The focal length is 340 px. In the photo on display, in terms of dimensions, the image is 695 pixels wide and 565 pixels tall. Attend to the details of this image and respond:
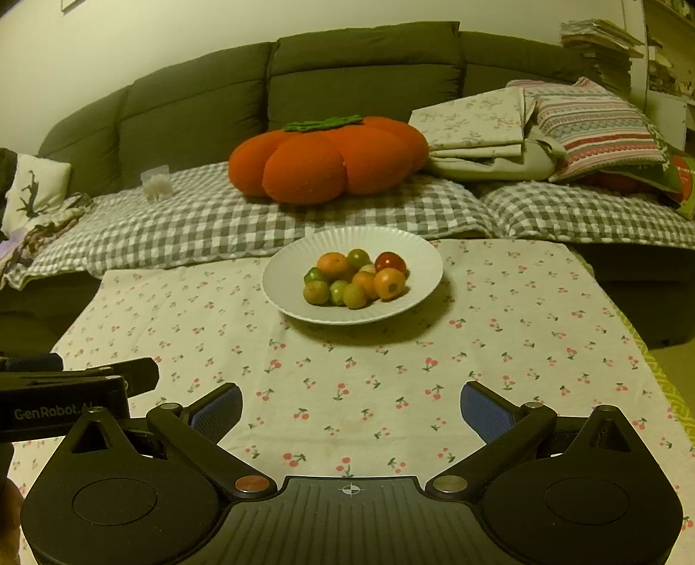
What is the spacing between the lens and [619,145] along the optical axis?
1.540 ft

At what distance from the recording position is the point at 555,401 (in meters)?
0.245

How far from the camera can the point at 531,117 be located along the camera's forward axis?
1.968ft

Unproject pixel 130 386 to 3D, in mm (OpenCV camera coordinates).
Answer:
(-113, 52, 143)

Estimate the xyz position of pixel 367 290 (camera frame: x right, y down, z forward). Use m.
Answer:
(0.022, 0.009, 0.375)

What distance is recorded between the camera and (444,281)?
0.422 m

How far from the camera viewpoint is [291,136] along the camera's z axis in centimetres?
54.0

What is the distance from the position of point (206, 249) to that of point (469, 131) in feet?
1.818

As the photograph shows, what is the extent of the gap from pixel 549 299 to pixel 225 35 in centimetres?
131.3

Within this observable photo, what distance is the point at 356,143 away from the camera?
0.492m

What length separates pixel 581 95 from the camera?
557 mm

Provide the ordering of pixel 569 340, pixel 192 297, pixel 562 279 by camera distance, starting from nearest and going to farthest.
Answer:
pixel 569 340
pixel 562 279
pixel 192 297

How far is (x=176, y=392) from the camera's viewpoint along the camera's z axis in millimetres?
304

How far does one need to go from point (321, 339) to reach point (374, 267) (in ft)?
0.364

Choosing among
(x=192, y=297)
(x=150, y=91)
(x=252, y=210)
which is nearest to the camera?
(x=192, y=297)

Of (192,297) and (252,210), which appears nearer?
(192,297)

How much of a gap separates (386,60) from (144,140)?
2.744ft

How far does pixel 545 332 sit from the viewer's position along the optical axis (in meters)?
0.320

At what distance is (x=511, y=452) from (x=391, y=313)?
255 millimetres

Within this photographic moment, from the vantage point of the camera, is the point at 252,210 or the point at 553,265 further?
the point at 252,210

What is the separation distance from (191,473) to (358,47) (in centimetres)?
108.6

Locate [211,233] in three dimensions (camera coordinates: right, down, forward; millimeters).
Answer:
(-221, -82, 520)
